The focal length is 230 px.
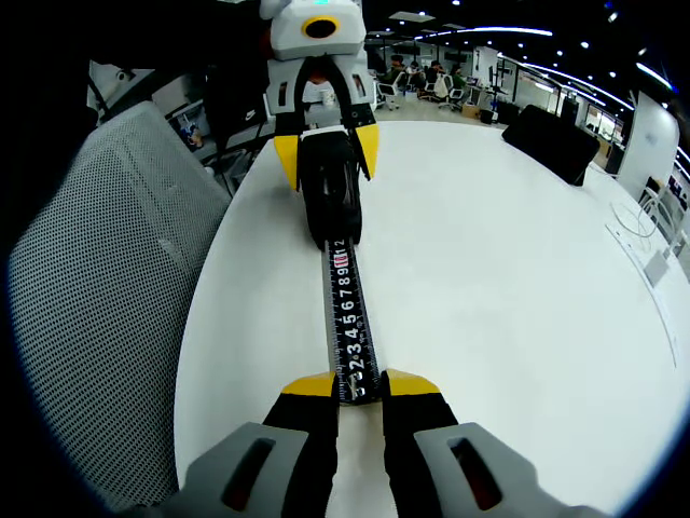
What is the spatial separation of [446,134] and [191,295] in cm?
53.0

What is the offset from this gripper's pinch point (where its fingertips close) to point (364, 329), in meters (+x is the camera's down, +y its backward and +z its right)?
(-0.023, -0.011, 0.003)

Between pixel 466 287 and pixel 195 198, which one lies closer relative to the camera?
pixel 466 287

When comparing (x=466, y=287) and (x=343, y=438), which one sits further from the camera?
(x=466, y=287)

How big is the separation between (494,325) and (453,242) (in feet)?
0.277

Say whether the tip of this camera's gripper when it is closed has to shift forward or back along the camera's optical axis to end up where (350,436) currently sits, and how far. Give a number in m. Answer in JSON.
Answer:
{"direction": "back", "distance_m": 0.025}

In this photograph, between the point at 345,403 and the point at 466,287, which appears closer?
the point at 345,403

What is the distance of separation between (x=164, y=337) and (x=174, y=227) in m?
0.116

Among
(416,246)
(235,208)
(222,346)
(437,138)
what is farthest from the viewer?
(437,138)

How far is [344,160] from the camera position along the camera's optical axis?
0.507 ft

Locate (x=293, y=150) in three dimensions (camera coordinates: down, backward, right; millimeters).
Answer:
(-92, -163, -48)

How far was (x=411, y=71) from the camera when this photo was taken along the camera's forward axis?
3.146 m

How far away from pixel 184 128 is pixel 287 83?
3.531 ft

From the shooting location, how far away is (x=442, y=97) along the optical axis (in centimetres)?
339.8

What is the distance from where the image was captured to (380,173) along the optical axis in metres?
0.283

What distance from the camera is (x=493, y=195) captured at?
0.241 metres

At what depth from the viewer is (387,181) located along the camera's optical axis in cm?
26.7

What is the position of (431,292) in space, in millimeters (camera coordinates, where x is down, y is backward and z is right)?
(20, -159, 57)

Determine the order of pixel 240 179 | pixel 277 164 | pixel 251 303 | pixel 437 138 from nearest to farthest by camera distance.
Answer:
1. pixel 251 303
2. pixel 277 164
3. pixel 437 138
4. pixel 240 179

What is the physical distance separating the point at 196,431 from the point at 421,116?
4.059 meters

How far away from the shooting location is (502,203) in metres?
0.230

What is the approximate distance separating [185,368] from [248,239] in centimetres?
14.0

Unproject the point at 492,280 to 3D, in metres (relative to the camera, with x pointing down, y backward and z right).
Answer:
(0.012, -0.161, 0.112)

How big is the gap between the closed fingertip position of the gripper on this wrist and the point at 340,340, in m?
0.022

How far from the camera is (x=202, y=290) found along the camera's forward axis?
0.175 meters

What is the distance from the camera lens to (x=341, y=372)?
120 mm

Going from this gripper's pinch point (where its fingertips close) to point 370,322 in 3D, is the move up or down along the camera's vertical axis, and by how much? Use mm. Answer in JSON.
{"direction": "up", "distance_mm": 24}
